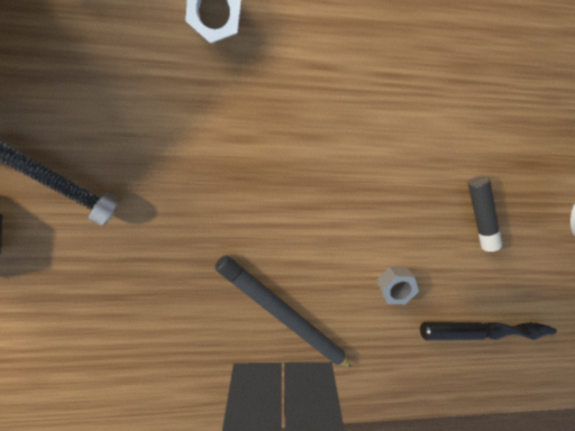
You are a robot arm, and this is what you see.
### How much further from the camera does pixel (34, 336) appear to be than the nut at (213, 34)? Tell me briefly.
2.4 inches farther.

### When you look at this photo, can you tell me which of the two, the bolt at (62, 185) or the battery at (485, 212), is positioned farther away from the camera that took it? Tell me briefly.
The battery is more distant.

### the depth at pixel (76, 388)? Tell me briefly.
Roughly 8.5 inches.

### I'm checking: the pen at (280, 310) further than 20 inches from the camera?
no

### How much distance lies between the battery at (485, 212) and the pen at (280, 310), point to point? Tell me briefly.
4.8 inches or so.

